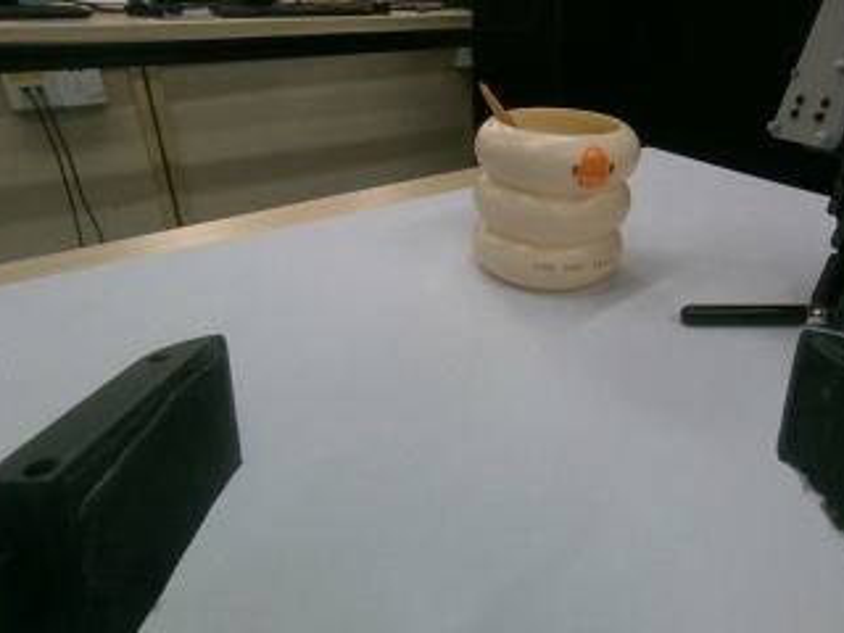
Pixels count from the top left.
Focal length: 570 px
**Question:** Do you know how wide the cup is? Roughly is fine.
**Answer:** The width across the cup works out to 0.10 m.

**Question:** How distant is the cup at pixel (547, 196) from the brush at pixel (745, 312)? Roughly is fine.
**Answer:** In the real scene, the brush and the cup are separated by 0.14 m, point to point.

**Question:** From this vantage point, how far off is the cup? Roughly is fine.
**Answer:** The cup lies at roughly 0.34 m from the camera.

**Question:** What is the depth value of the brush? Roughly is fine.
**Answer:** The brush appears at a camera distance of 0.34 m.

